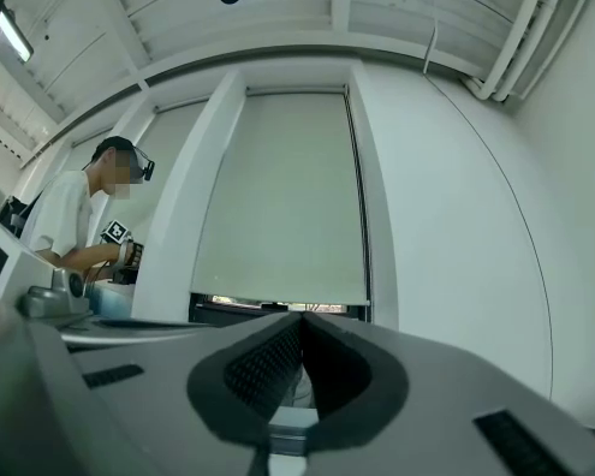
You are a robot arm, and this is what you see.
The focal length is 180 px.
**Question:** Point to a roller blind, then give the depth in inches.
**Answer:** (280,198), 31.0 inches

**Question:** So how far away from us is the point at (236,277) in this picture?
**Answer:** 27.2 inches

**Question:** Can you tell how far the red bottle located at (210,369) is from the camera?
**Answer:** red bottle not visible

**Question:** How far is it from the point at (350,166) over to the point at (221,125)?
**Answer:** 28.2 inches

